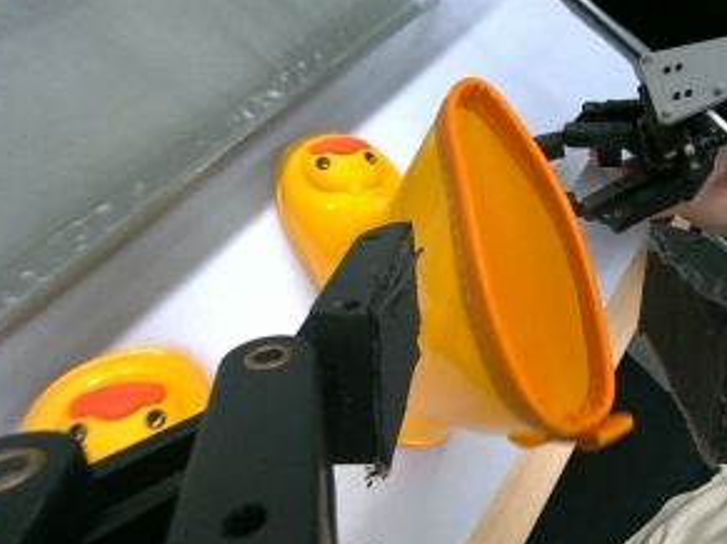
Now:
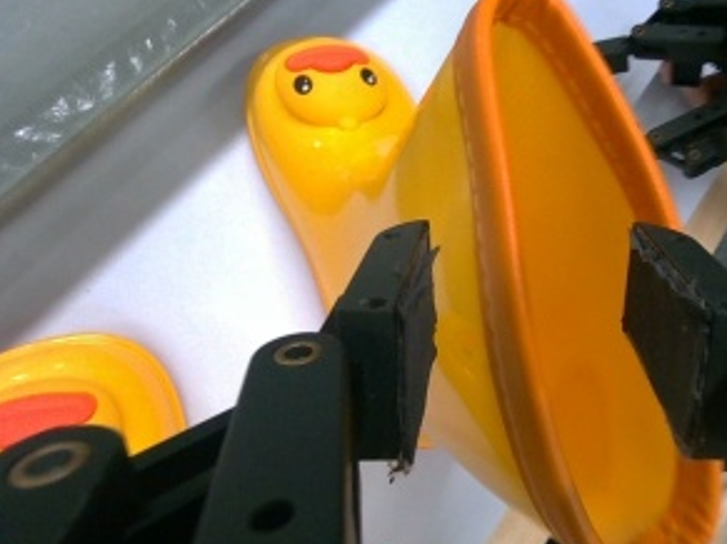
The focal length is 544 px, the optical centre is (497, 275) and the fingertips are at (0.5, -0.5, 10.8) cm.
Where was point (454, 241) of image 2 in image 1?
[439, 257]
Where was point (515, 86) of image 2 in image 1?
[476, 147]
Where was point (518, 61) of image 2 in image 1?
[475, 130]
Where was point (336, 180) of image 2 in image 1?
[345, 232]
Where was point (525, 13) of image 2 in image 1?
[477, 101]
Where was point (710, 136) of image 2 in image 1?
[628, 199]
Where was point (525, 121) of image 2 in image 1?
[484, 170]
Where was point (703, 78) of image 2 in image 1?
[623, 161]
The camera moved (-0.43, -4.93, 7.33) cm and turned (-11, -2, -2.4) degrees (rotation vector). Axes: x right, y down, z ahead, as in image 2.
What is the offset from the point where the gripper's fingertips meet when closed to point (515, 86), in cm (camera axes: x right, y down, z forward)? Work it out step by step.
Same point in image 1: (476, 147)
Lens distortion: small
With the camera's turn undone = (476, 147) rotated by (11, 2, 2.4) degrees = (502, 30)
Shift in y = 30 - 86 = -56 px
Pixels from centre = 30 - 275 = -245 px
Depth = (focal length × move down - pixels from centre × move ahead) / shift = (544 × (-4.93) - (-245) × 7.33) / (-56) = (-2681.92 - (-1795.85)) / (-56) = -886.07 / (-56) = 15.8 cm
Right of the camera = (x - centre x) × depth / focal length = (515 - 497) × 15.8 / 544 = 0.5 cm
Down from the camera = (y - centre y) × depth / focal length = (86 - 275) × 15.8 / 544 = -5.5 cm
Offset = (right, down, depth) - fingertips = (0.5, -5.5, 15.8) - (0.5, -0.5, 10.8) = (0.0, -5.0, 5.0) cm
Between the fingers? no
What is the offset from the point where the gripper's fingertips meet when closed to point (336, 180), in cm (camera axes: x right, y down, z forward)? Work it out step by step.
Same point in image 1: (345, 232)
Lens distortion: small
With the camera's turn undone = (345, 232) rotated by (11, 2, 2.4) degrees = (365, 119)
Shift in y = 119 - 180 = -61 px
Pixels from centre = 119 - 275 = -156 px
Depth = (focal length × move down - pixels from centre × move ahead) / shift = (544 × (-4.93) - (-156) × 7.33) / (-61) = (-2681.92 - (-1143.48)) / (-61) = -1538.44 / (-61) = 25.2 cm
Right of the camera = (x - centre x) × depth / focal length = (336 - 497) × 25.2 / 544 = -7.5 cm
Down from the camera = (y - centre y) × depth / focal length = (180 - 275) × 25.2 / 544 = -4.4 cm
Offset = (right, down, depth) - fingertips = (-7.5, -4.4, 25.2) - (0.5, -0.5, 10.8) = (-8.0, -3.9, 14.4) cm
Between the fingers? no
